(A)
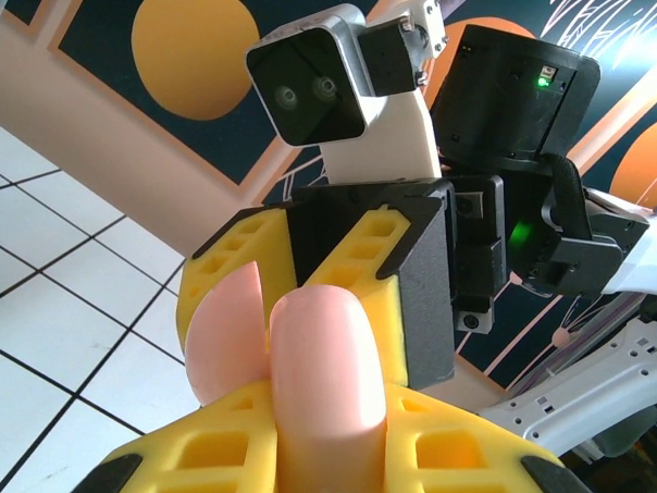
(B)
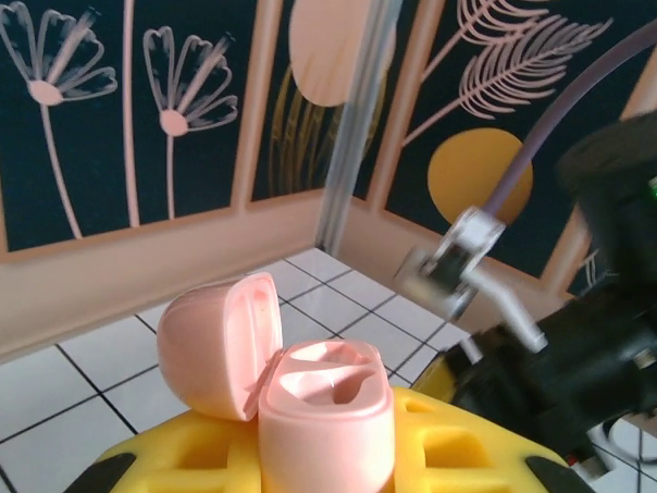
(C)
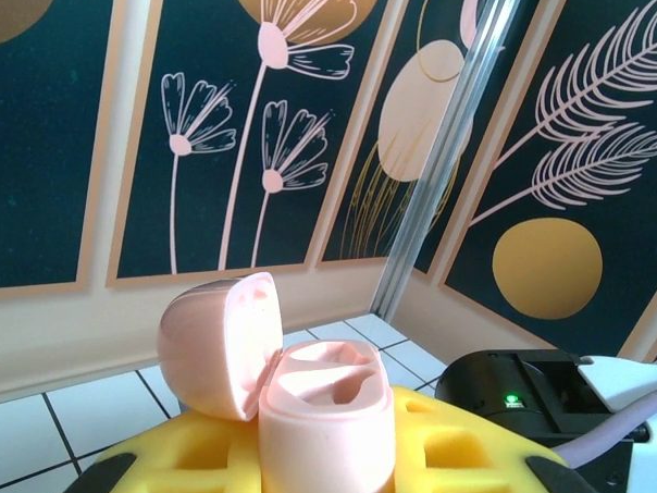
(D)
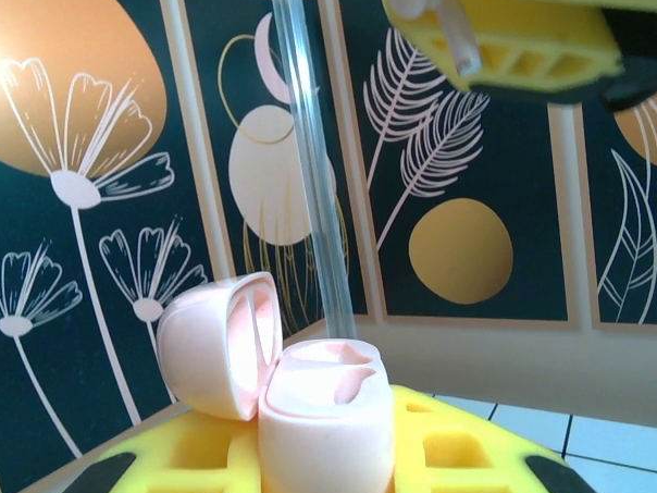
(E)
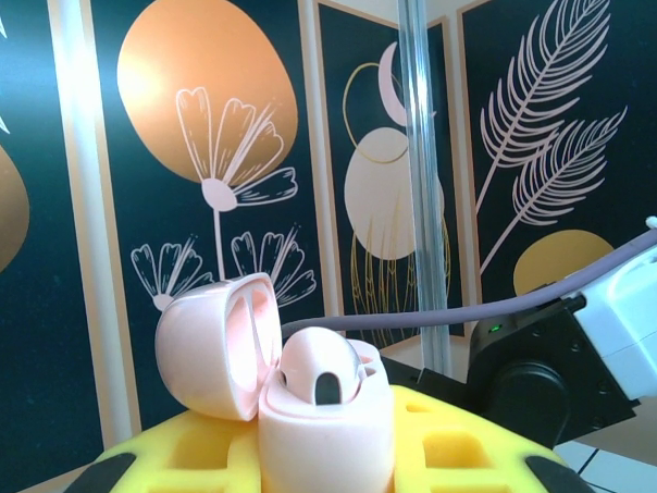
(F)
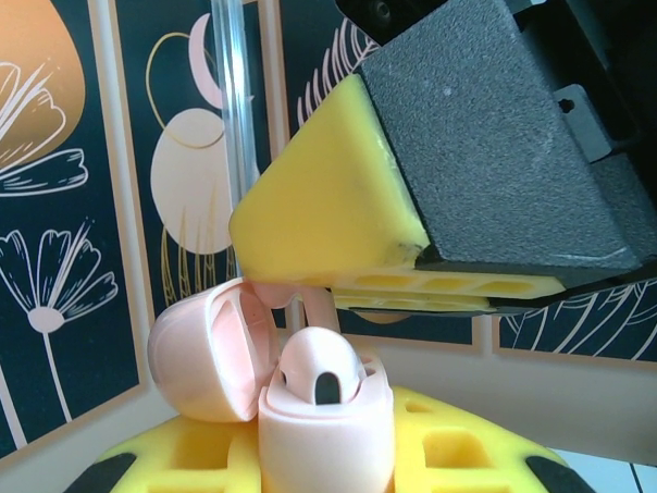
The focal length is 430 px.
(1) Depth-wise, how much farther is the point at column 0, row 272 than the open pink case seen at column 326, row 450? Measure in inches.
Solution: 15.9
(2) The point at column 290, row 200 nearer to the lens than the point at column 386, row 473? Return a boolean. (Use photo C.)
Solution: False
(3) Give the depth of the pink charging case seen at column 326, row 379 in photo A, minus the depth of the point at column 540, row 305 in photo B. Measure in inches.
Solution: -25.4
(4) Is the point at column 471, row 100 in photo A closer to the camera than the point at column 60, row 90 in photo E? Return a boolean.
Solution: True
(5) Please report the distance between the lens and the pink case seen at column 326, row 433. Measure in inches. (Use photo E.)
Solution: 2.2
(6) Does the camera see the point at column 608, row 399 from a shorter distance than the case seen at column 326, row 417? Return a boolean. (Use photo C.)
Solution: False
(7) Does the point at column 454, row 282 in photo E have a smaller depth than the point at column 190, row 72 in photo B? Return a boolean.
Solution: False
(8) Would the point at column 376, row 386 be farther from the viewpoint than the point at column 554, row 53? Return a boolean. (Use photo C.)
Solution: False
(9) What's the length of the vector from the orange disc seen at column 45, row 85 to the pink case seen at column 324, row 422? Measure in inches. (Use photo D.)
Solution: 22.0
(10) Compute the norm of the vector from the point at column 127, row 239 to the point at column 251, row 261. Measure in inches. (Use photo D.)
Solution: 8.5
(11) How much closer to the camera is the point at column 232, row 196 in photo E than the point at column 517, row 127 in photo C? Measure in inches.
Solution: 6.5
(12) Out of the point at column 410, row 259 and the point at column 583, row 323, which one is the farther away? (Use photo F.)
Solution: point at column 583, row 323
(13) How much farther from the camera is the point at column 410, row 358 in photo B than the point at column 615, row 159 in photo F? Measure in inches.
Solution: 21.4
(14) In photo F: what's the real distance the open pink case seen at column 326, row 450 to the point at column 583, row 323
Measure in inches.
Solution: 26.9
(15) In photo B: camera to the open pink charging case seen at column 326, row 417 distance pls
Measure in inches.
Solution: 2.3
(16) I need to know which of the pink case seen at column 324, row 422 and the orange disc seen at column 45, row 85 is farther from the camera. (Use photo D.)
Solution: orange disc
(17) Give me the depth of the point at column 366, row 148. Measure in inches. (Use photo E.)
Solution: 30.9
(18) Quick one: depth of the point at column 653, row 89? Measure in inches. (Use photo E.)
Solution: 23.3
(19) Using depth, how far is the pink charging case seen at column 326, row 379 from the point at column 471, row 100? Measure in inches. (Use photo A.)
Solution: 7.0
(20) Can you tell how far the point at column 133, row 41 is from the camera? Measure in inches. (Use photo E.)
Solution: 20.3
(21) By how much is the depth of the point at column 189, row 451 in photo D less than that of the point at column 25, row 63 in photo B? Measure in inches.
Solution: 12.7
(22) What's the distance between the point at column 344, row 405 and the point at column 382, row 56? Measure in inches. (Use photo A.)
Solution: 4.7
